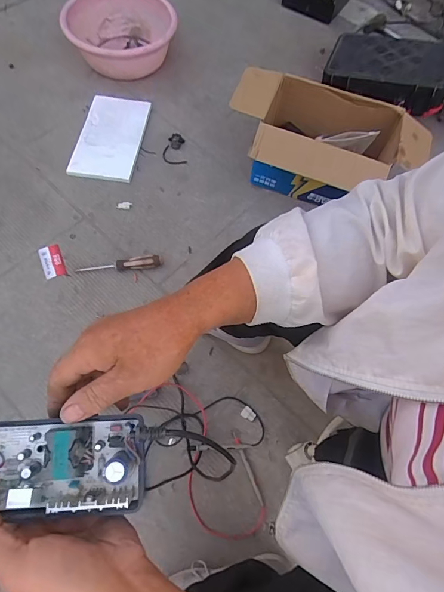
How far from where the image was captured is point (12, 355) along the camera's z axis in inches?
30.92

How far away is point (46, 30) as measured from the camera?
1255 mm

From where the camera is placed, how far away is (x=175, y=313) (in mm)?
273

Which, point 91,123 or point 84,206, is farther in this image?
point 91,123

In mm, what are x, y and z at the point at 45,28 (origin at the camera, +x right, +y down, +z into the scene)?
(-617, -937, 1255)

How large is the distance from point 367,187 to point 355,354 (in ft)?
0.488

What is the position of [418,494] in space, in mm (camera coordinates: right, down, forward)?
(133, 134, 242)

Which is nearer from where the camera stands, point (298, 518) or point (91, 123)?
point (298, 518)

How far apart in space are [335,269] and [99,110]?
41.66 inches

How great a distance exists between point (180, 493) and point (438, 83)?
1.304 m

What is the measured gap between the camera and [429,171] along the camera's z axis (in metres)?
0.281

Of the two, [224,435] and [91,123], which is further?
[91,123]

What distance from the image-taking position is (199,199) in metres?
0.997

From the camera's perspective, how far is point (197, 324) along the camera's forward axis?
275 mm

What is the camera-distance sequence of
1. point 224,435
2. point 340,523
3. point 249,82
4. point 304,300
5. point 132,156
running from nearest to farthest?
point 340,523 → point 304,300 → point 224,435 → point 249,82 → point 132,156

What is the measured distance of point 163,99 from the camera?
1125mm

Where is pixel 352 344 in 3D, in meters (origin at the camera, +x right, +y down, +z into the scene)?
(0.112, 0.041, 0.305)

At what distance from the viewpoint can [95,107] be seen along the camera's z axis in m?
1.094

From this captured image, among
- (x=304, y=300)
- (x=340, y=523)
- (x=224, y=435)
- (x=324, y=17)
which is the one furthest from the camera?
(x=324, y=17)

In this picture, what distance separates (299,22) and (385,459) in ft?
5.252

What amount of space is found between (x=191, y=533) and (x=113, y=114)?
1114 millimetres

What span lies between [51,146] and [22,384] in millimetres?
687

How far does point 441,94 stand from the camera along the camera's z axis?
1080 millimetres
